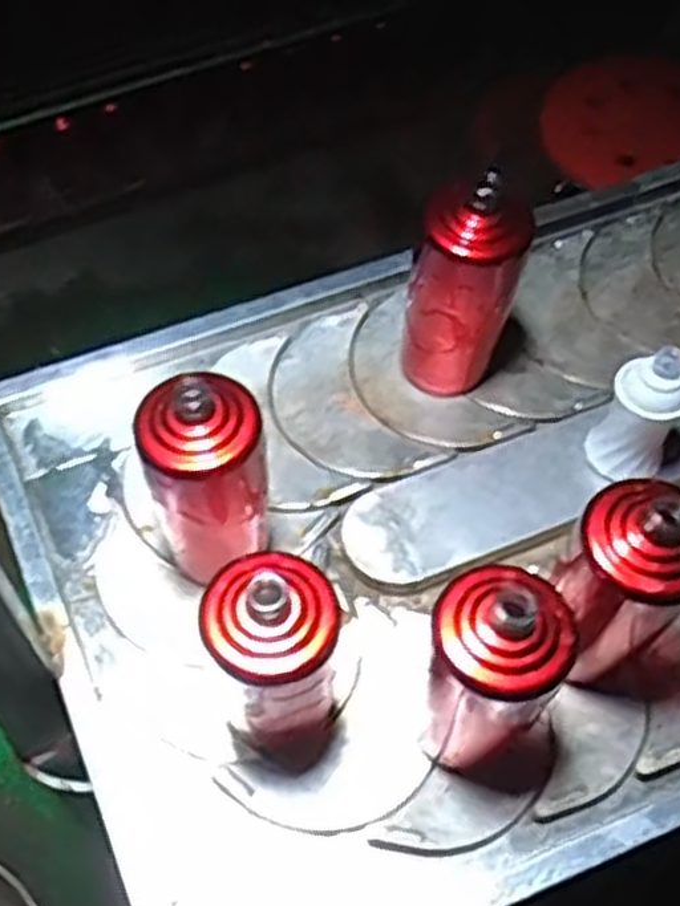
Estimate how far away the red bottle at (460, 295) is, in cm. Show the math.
Edges: (497, 168), (426, 394)
Real span ≈ 18.7 cm
Apparent span = √((497 − 426)² + (394 − 168)²) = 237 px
Focal length ≈ 1030 px
Distance = focal length × real span / apparent span = 1030 × 18.7 / 237 = 81.3 cm
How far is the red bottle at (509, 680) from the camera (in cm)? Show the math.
Edges: (484, 565), (484, 759)
Real span ≈ 12.2 cm
Apparent span = 759 − 565 = 194 px
Distance = focal length × real span / apparent span = 1030 × 12.2 / 194 = 64.8 cm
